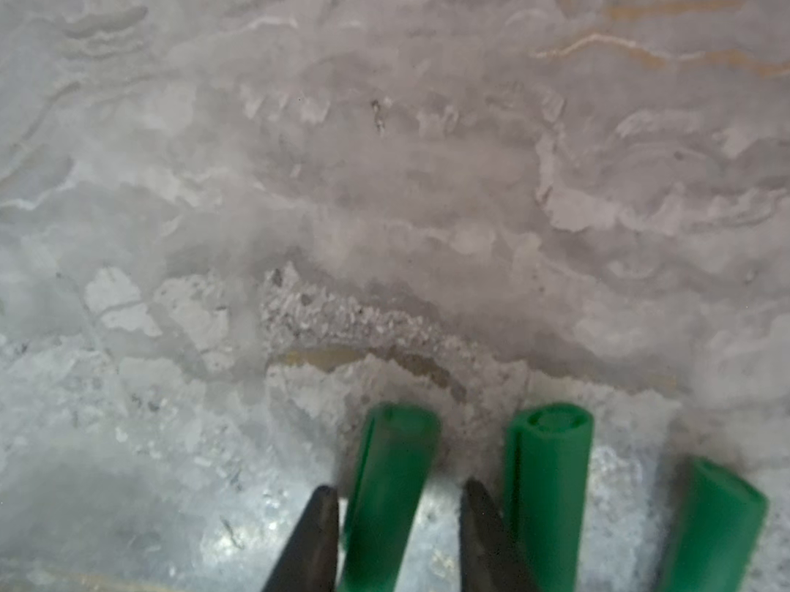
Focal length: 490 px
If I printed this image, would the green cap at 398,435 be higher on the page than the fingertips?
Yes.

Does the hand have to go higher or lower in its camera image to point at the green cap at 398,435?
Up.

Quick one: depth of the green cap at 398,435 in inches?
Approximately 3.5 inches.

